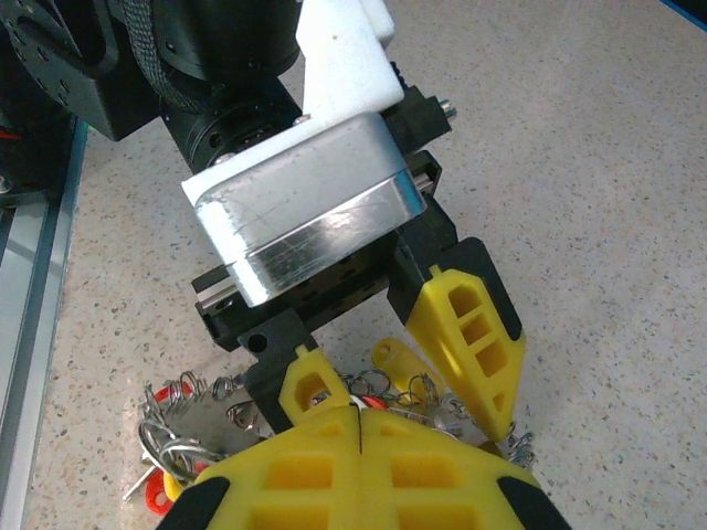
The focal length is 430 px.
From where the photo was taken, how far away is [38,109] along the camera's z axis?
331 millimetres

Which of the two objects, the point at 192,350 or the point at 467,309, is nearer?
the point at 467,309

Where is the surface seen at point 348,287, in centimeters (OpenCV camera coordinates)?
(-0.3, 0.7, 17.3)

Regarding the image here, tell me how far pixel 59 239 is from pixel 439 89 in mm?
351

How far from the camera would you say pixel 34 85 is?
1.063 ft

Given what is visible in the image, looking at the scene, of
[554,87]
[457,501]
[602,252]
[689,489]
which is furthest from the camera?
[554,87]

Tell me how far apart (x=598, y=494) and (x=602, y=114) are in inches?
13.77

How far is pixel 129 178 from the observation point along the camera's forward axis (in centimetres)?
33.2

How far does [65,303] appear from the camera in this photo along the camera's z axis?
0.266 meters

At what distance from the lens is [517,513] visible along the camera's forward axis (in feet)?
0.179

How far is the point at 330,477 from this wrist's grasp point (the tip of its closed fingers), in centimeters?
2.2

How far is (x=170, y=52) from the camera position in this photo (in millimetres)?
131

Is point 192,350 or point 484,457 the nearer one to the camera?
point 484,457

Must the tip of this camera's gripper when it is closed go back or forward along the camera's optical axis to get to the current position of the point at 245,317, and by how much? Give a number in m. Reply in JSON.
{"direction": "forward", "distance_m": 0.058}

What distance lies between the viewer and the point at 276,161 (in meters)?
0.080

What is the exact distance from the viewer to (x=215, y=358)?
0.249 meters

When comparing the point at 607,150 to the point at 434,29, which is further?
the point at 434,29

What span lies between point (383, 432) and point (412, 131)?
59 mm

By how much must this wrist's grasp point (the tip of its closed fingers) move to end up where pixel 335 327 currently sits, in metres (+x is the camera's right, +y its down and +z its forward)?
(-0.013, 0.001, 0.171)

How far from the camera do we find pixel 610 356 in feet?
0.859

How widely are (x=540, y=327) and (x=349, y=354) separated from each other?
12.2 cm

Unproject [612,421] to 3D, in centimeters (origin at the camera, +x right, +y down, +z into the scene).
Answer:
(14.3, 8.4, 23.8)

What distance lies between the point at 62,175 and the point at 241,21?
27.4 cm

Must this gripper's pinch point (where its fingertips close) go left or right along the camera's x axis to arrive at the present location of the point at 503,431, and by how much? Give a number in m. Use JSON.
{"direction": "right", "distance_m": 0.049}

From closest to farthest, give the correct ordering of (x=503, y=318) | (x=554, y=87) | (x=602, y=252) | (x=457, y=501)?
(x=457, y=501), (x=503, y=318), (x=602, y=252), (x=554, y=87)

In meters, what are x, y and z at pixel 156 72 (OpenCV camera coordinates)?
(-0.064, -0.063, 0.138)

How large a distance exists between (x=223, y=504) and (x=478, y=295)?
0.110 meters
